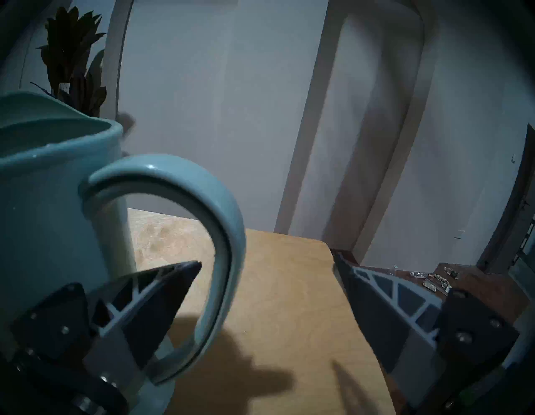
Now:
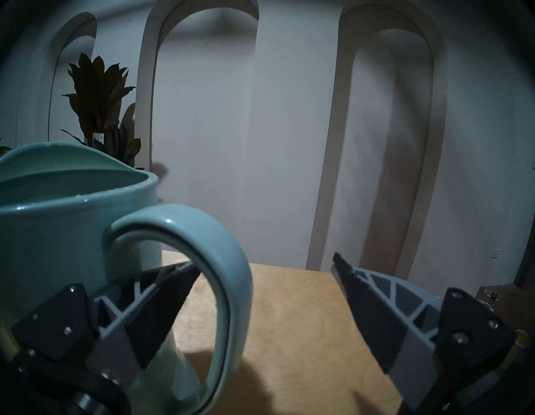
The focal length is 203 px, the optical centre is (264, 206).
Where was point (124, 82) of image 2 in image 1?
[95, 29]
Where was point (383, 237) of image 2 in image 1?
[350, 207]
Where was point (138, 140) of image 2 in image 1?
[104, 88]
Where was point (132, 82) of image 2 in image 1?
[103, 29]
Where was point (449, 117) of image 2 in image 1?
[431, 96]
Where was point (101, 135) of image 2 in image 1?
[67, 84]
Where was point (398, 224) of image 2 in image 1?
[366, 196]
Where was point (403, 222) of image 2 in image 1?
[371, 195]
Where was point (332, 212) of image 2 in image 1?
[303, 179]
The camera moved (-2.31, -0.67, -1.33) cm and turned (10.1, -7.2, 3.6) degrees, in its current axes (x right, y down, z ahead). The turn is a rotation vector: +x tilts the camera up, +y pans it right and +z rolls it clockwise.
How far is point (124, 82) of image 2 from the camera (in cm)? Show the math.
In image 1: (95, 29)
Lens distortion: too large to triangulate
Depth ≈ 122.0 cm
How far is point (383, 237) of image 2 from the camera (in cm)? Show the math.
In image 1: (350, 207)
Lens distortion: small
Corrected for the turn = (350, 207) rotated by (-10.1, 7.2, -3.6) degrees = (385, 238)
Shift in x = 385 - 383 = 2 px, too small to triangulate
Depth ≈ 152.7 cm
